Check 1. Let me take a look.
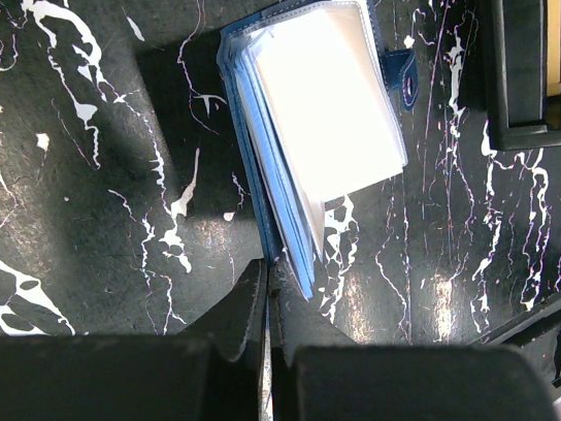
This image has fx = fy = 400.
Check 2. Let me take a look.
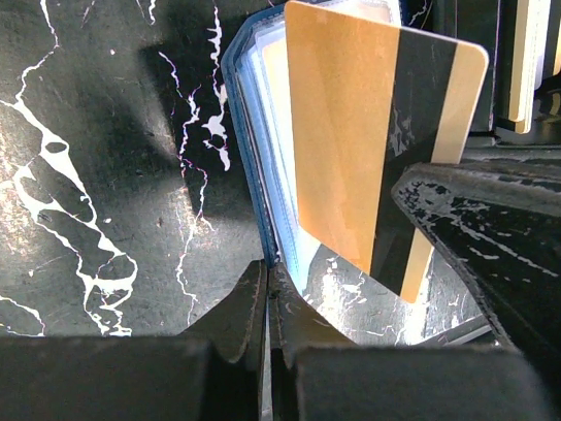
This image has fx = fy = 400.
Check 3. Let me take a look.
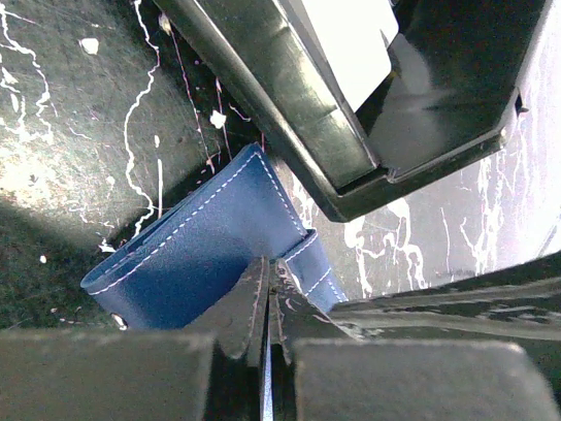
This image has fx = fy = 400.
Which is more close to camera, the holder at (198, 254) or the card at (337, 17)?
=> holder
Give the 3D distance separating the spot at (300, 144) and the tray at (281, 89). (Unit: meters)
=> 0.020
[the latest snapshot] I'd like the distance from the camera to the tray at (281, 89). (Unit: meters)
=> 0.122
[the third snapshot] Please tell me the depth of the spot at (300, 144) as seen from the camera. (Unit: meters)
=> 0.134
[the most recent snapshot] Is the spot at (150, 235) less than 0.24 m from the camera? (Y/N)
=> Y
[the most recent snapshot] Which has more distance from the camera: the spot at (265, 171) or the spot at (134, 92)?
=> spot at (265, 171)
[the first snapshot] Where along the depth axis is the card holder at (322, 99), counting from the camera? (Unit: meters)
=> 0.178
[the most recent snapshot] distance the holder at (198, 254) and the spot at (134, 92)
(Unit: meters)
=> 0.055
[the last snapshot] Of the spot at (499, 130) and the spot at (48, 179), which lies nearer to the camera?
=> spot at (48, 179)
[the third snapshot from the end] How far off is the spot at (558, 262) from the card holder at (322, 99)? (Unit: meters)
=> 0.316
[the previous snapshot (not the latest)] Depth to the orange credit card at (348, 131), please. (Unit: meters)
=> 0.115
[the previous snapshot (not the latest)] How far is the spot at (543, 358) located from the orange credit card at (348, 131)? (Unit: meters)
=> 0.072
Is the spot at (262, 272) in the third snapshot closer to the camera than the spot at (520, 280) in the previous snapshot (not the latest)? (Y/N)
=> N
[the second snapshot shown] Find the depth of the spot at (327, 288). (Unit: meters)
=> 0.251
